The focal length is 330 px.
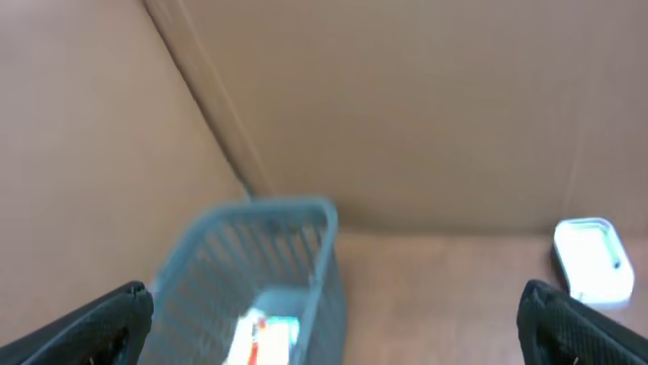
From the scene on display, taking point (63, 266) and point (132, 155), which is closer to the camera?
point (63, 266)

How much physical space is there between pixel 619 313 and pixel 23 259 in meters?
0.966

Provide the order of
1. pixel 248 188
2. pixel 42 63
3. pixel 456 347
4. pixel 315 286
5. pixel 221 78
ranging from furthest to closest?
pixel 248 188 > pixel 221 78 > pixel 456 347 > pixel 42 63 > pixel 315 286

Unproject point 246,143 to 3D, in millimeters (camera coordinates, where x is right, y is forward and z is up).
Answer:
(-197, 822, 100)

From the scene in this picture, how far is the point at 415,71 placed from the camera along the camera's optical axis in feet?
1.871

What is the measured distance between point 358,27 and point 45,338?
57.9cm

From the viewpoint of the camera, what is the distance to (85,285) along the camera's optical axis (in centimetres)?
54.5

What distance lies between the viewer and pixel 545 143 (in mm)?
581

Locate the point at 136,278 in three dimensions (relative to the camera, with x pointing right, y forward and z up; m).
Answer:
(-0.365, 0.630, -0.182)

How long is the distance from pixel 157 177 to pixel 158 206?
0.197ft

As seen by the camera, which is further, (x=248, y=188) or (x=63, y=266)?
(x=248, y=188)

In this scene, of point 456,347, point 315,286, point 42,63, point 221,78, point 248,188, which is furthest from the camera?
point 248,188

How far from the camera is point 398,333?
2.146 feet

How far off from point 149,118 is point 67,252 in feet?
0.980

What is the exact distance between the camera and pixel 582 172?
0.594m

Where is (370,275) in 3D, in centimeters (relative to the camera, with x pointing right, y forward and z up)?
(10.6, 78.1, -21.7)

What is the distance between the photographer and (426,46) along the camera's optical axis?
0.536 metres

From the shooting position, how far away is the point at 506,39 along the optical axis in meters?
0.493

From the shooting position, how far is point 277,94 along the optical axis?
27.43 inches

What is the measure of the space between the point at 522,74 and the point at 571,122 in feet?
0.403

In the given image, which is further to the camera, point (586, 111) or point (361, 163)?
point (361, 163)

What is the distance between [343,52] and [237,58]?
22.8 centimetres

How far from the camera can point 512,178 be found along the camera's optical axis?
0.645 m
